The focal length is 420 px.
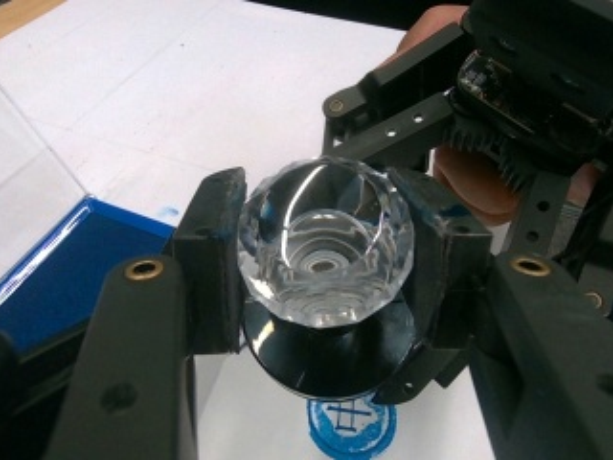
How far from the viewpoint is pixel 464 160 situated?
0.17 metres

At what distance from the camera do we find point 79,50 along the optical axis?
1.280 feet

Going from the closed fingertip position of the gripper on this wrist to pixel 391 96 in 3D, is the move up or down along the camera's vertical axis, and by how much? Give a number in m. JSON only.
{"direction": "up", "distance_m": 0.044}

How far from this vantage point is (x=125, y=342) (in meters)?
0.06

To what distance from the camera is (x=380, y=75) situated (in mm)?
149

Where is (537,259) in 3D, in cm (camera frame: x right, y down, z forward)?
(4.3, 0.6, 7.9)

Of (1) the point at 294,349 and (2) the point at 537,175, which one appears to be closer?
(1) the point at 294,349

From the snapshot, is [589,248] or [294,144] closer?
[589,248]

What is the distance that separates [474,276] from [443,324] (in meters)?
0.01

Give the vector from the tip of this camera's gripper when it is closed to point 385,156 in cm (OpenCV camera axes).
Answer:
(2.6, -2.1, 3.9)

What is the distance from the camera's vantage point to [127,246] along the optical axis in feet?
0.76

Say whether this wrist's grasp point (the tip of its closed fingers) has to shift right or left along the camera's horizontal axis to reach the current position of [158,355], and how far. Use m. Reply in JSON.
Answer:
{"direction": "left", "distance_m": 0.023}

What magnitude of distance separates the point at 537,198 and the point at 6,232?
0.28 meters

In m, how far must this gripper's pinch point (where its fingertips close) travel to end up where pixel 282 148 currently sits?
0.22

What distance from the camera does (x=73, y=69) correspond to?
0.37 m

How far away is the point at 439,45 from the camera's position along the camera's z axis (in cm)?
14.6

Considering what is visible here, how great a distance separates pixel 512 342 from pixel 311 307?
3.7 centimetres

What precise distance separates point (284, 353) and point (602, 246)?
0.09 metres

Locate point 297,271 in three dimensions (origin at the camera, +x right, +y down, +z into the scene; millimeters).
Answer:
(-2, 8, 85)

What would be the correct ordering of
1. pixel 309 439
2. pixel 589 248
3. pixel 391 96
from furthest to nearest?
1. pixel 309 439
2. pixel 391 96
3. pixel 589 248

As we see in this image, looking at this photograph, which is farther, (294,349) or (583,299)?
(294,349)

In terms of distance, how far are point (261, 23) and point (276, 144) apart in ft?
0.68

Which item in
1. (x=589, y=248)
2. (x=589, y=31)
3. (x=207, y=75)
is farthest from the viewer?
(x=207, y=75)

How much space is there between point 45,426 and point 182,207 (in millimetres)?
217

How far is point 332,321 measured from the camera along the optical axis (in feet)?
0.28

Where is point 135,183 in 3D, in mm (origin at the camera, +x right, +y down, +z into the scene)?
(-118, -32, 283)

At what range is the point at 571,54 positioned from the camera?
93 millimetres
